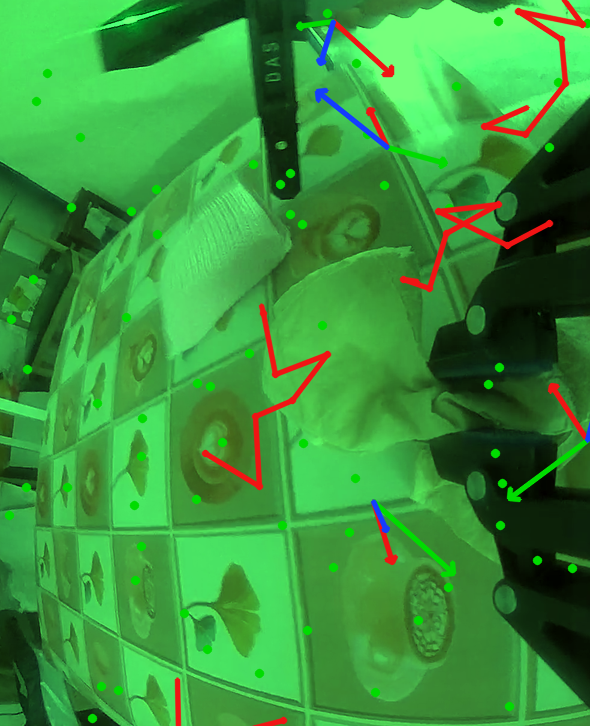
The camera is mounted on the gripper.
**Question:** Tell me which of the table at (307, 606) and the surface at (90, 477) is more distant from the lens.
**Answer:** The surface at (90, 477)

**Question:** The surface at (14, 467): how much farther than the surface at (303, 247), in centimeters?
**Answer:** Approximately 118.1 cm

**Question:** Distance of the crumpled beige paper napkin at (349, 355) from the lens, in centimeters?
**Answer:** Approximately 11.3 cm

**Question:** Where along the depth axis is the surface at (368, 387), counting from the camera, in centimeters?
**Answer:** Approximately 11.1 cm

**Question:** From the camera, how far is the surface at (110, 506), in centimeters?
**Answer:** Approximately 29.6 cm

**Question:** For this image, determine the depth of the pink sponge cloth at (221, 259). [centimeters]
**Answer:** Approximately 24.5 cm

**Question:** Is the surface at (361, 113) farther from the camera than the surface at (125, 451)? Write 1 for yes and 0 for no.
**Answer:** 0

